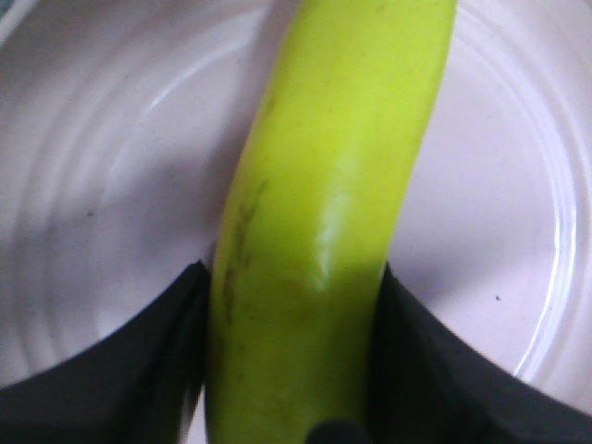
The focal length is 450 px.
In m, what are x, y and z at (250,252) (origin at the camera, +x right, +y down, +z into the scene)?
(-0.009, 0.010, 0.090)

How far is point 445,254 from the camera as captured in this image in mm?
146

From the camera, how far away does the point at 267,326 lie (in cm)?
8.9

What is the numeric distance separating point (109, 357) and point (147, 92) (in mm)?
68

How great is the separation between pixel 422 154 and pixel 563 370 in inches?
3.46

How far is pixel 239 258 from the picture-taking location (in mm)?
92

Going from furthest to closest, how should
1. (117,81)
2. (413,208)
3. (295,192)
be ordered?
(413,208), (117,81), (295,192)

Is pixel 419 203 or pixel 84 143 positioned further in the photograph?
pixel 419 203

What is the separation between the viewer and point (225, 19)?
0.379 feet

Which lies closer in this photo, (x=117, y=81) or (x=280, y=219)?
(x=280, y=219)

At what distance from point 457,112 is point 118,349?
112mm

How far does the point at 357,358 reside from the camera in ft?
0.32

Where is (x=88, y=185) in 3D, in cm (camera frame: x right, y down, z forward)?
(-5.3, -0.4, 11.7)

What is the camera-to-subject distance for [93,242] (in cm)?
12.0

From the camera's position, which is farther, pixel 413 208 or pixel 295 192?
pixel 413 208

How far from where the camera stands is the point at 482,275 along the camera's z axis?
0.492ft

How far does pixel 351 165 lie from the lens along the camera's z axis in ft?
0.29

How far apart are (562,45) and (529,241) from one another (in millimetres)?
61

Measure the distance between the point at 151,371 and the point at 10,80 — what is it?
6.7cm

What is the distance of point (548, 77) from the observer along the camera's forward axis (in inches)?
5.29

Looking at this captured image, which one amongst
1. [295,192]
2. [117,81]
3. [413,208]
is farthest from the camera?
[413,208]

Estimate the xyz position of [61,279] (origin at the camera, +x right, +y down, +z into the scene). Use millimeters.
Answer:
(-60, 20, 118)

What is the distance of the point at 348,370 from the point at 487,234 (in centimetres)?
7.7
